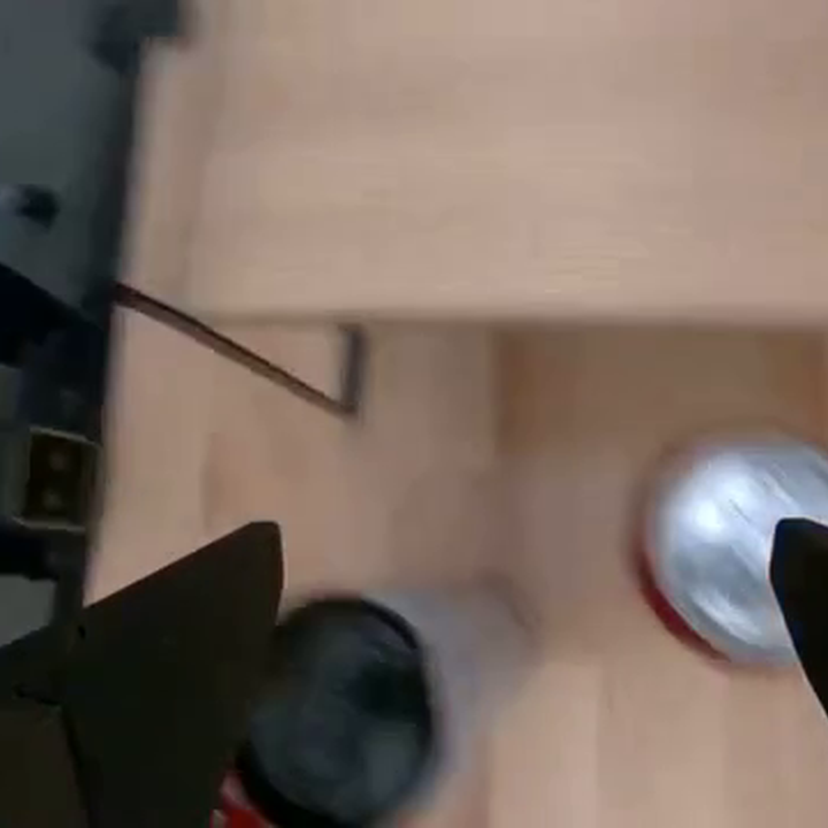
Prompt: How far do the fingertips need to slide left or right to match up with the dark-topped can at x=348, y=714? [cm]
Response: 3.7cm to the left

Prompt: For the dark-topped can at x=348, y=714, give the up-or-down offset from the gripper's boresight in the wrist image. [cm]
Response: 6.7cm down

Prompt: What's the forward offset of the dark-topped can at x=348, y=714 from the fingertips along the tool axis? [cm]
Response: 3.9cm

